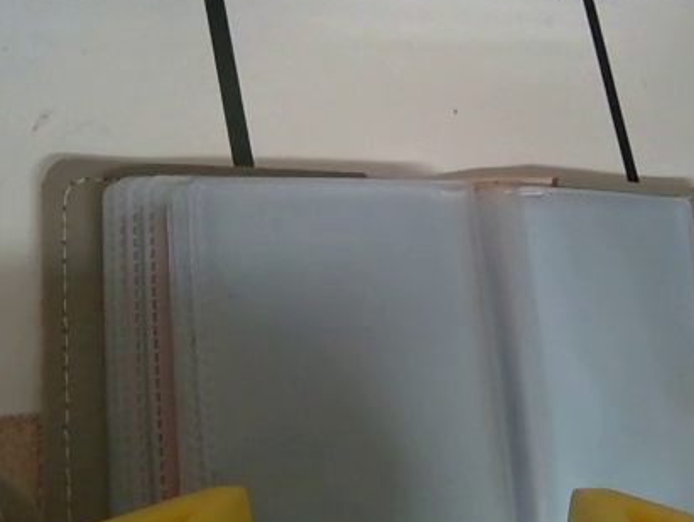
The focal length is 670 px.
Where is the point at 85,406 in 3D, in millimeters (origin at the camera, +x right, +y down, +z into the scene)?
(-41, 23, 108)

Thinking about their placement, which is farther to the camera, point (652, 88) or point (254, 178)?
point (652, 88)

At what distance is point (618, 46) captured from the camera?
174 millimetres

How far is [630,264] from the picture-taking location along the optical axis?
0.483ft

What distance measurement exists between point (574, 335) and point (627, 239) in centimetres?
2.8

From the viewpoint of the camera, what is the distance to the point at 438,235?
0.427 ft

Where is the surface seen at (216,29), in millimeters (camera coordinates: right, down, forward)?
(-25, -45, 133)

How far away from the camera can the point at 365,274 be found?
0.402ft

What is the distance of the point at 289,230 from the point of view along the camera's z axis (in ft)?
0.391

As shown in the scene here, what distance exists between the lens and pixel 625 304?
145mm

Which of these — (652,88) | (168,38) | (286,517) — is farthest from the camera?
(652,88)

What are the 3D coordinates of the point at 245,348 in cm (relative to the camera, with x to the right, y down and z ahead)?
(-1.7, 1.5, 11.2)

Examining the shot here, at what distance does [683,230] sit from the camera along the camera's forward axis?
0.156 metres

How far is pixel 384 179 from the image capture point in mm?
129

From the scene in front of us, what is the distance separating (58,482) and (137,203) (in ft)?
0.148

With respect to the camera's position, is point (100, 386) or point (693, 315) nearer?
point (100, 386)

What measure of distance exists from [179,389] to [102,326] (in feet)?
0.055

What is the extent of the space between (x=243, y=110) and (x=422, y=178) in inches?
1.56

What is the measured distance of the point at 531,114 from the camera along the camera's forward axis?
158 millimetres

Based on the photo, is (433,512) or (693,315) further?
(693,315)

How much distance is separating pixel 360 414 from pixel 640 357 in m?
0.069

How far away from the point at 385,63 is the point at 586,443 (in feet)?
0.300

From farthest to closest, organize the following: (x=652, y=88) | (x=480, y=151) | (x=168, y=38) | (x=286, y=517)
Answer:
(x=652, y=88) → (x=480, y=151) → (x=168, y=38) → (x=286, y=517)
